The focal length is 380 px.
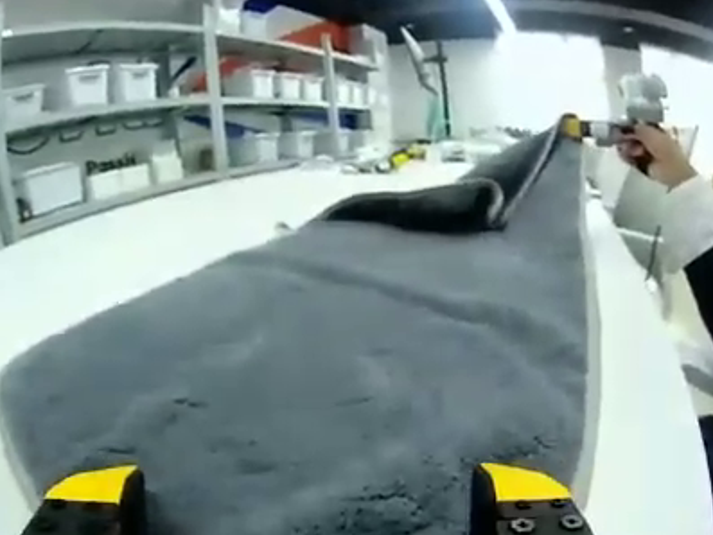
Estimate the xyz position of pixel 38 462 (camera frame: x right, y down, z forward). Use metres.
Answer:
(-0.136, 0.083, 0.106)

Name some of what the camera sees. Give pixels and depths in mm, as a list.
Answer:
- grey towel [349,359]: 188 mm

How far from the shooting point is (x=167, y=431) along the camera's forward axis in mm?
135

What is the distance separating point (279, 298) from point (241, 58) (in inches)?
147.52

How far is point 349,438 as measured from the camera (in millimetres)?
136

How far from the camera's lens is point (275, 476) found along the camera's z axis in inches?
4.63

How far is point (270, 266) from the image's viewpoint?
32.0 cm

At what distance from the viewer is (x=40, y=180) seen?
1610 mm

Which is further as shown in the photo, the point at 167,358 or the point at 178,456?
the point at 167,358

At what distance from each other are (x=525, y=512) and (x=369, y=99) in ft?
16.00

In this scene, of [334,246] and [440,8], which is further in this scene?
[440,8]

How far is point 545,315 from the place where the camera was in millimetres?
220

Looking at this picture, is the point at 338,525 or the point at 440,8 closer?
the point at 338,525

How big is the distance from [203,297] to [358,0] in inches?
198.97

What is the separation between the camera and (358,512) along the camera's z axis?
0.10m

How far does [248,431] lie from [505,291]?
0.19 metres

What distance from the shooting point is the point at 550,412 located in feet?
0.47

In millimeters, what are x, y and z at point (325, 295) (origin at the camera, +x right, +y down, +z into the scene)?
(-21, 19, 263)
